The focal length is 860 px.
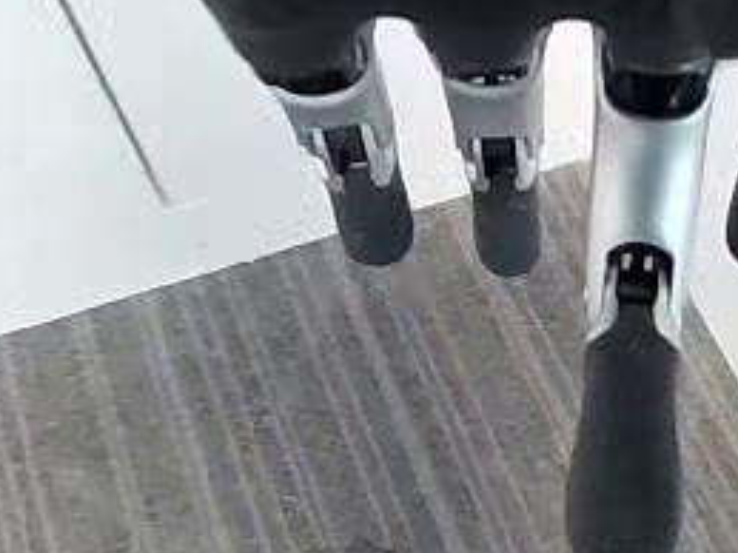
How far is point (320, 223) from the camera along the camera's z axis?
0.741 metres

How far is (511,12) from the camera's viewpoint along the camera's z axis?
8.3cm

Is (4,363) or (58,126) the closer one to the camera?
(58,126)

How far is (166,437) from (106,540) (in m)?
0.077

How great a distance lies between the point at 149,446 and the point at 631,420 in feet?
2.105

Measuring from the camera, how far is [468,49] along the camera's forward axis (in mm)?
99

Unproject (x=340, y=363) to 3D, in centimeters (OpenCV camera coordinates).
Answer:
(-1.9, 6.8, 71.4)

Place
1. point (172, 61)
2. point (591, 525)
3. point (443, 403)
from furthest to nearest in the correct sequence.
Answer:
point (443, 403) → point (172, 61) → point (591, 525)

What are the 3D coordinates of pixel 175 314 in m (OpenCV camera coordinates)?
(-0.146, 0.029, 0.753)

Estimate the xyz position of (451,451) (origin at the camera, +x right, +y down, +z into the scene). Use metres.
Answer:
(0.064, 0.133, 0.671)

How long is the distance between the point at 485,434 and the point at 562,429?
6.0 cm

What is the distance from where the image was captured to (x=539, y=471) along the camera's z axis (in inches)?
25.74

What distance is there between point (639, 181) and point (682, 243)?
0.013 metres

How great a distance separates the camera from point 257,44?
0.101 meters

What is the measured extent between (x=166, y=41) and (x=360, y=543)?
366 millimetres

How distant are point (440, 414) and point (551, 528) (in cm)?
12.2

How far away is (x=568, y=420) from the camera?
667 mm

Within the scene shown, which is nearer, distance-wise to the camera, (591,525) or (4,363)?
(591,525)

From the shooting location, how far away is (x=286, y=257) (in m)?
0.762

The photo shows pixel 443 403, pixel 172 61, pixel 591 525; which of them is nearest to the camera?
pixel 591 525

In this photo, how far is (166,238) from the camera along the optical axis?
693 millimetres

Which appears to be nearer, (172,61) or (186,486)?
(172,61)

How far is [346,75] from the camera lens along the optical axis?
122mm
